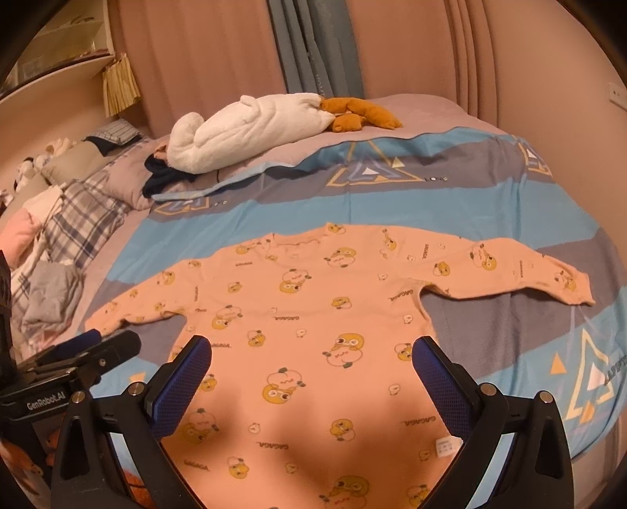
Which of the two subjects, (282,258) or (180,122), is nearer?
(282,258)

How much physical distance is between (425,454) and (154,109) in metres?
1.984

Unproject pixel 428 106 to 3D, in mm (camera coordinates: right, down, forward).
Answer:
(544, -766, 849)

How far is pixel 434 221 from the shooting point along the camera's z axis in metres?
0.400

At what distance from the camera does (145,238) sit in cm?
58.0

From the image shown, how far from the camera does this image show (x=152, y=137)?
1.262 meters

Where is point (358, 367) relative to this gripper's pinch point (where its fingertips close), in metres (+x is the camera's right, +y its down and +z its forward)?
(0.049, 0.071, 0.118)

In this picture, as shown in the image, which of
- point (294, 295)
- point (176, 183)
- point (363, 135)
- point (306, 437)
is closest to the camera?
point (306, 437)

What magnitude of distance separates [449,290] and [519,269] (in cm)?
13.7

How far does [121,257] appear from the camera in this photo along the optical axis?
1.728ft

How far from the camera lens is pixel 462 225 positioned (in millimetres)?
377

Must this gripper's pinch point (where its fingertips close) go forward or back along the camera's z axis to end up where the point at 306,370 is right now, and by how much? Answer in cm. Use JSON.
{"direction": "forward", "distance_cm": 12.8}

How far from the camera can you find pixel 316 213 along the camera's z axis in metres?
0.489

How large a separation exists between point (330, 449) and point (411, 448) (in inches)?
3.13

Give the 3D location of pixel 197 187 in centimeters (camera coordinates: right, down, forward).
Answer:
(-39.5, -28.0, 73.0)

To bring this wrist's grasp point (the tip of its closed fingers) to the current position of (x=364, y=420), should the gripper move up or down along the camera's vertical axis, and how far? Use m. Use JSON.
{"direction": "down", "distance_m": 0.114}

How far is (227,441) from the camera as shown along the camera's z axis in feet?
0.667

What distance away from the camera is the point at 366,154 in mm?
585

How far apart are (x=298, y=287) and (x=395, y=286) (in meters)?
0.138

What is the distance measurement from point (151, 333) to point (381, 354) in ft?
1.194

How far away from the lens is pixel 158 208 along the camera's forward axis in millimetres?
681

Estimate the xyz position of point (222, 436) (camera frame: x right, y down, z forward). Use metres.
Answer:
(-0.100, 0.186, 0.208)

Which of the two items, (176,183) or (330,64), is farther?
(330,64)

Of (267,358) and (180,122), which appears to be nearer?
(267,358)

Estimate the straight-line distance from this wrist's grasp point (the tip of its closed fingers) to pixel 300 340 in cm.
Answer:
16.7

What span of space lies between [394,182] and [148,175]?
0.936m

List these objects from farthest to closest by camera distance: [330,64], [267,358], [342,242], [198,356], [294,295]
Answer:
1. [330,64]
2. [342,242]
3. [294,295]
4. [267,358]
5. [198,356]
